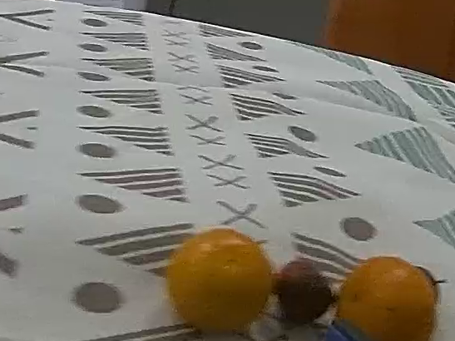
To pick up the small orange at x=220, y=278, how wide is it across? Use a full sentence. The estimated width of the small orange at x=220, y=278 is 0.04 m.
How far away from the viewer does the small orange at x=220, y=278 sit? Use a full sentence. Relative to the camera, the small orange at x=220, y=278 sits at a depth of 0.22 m.
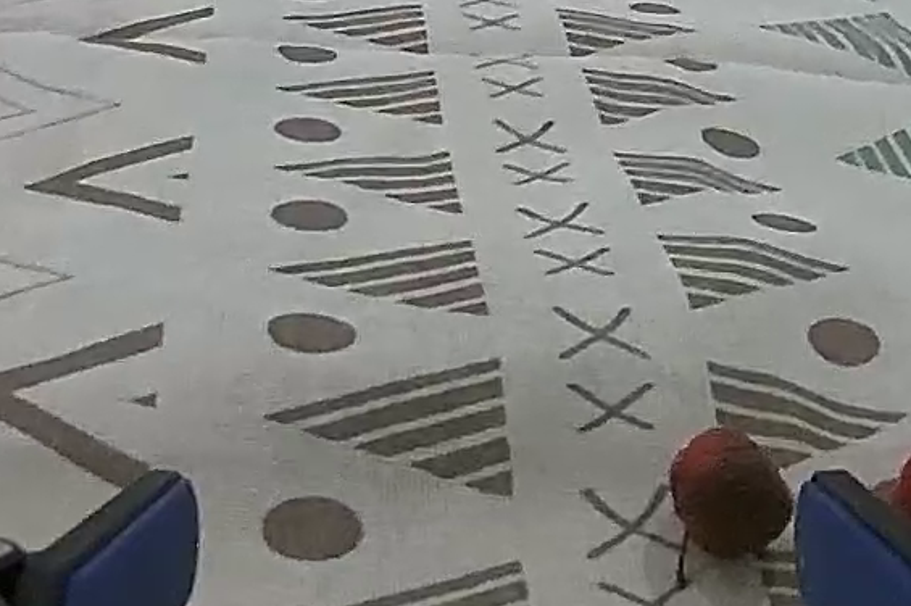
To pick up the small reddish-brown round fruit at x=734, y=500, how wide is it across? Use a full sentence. The estimated width of the small reddish-brown round fruit at x=734, y=500 is 0.02 m.
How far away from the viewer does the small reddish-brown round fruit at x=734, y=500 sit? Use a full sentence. Relative to the camera, the small reddish-brown round fruit at x=734, y=500 sits at a depth of 0.22 m.
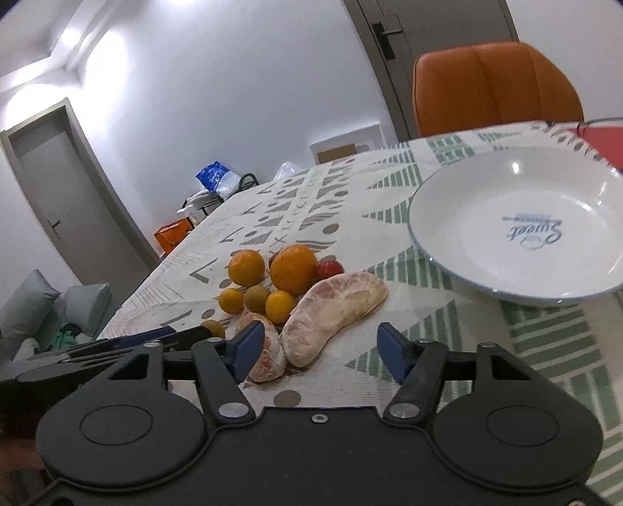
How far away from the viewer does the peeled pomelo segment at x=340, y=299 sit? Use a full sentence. Relative to the camera, the peeled pomelo segment at x=340, y=299 sits at a depth of 0.21 m.
